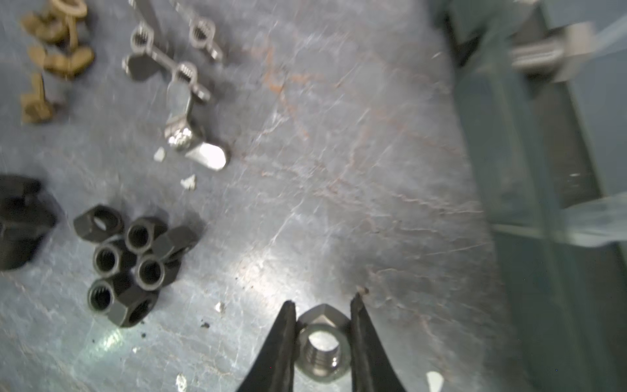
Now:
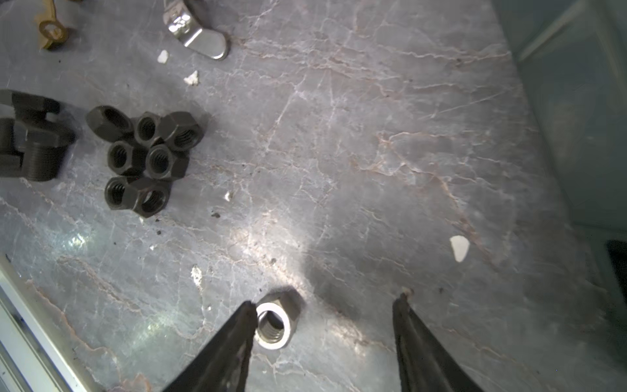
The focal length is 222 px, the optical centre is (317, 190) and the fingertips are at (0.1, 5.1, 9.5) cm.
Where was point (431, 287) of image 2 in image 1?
out of view
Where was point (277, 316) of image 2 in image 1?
out of view
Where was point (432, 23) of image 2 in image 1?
[420, 171]
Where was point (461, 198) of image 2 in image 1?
[438, 337]
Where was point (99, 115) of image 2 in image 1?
[88, 221]
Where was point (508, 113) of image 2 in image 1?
[481, 265]
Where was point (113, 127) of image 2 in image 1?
[102, 229]
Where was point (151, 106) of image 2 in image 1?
[143, 203]
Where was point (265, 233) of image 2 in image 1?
[255, 349]
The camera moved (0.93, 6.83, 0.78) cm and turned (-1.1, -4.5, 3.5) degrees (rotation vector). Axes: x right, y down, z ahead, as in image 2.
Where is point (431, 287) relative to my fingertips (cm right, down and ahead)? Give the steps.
In image 1: out of view, so can't triangulate
Depth by eye ≈ 11.7 cm
Right of the camera ≈ 6.0 cm
Down from the camera ≈ 4.8 cm
Offset = (right, down, depth) - fingertips = (6.0, 4.8, 11.7) - (0.1, 5.1, 9.5) = (5.9, -0.3, 2.2) cm
Would the fingertips close on that exact spot? no
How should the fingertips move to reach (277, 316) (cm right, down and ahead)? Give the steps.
In image 1: out of view, so can't triangulate
Depth by eye ≈ 13.2 cm
Right of the camera ≈ -2.4 cm
Down from the camera ≈ 7.0 cm
Offset = (right, down, depth) - fingertips = (-2.4, 7.0, 13.2) - (0.1, 5.1, 9.5) = (-2.5, 1.9, 3.7) cm
Would the fingertips close on that exact spot? no
